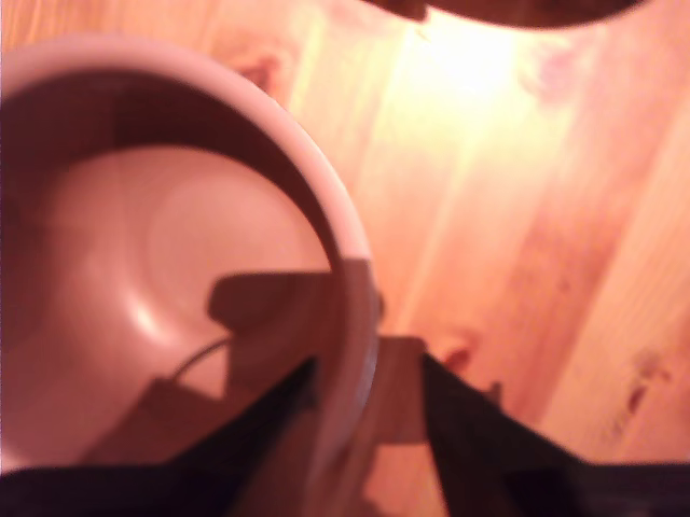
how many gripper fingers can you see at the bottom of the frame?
Two
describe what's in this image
A round, pinkish, empty container sits on a knotty plank surface under a bright glare, with dark gripper fingers at the bottom and part of a dark object at the top edge.
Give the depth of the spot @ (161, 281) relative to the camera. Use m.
0.269 metres
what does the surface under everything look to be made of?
Wood, with visible knots
